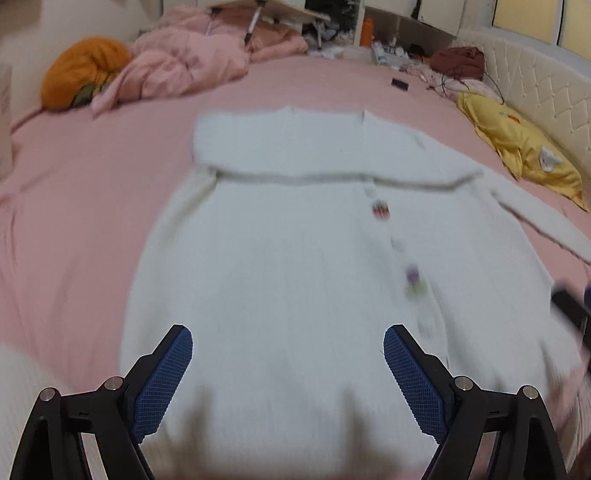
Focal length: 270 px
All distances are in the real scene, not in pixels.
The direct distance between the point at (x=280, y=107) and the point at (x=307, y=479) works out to 24 inches.
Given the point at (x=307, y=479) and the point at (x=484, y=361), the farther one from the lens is the point at (x=484, y=361).
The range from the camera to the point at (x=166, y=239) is 9 inches.
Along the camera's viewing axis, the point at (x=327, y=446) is 5 inches out.
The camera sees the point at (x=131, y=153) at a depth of 14 inches.
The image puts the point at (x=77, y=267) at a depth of 8 inches.
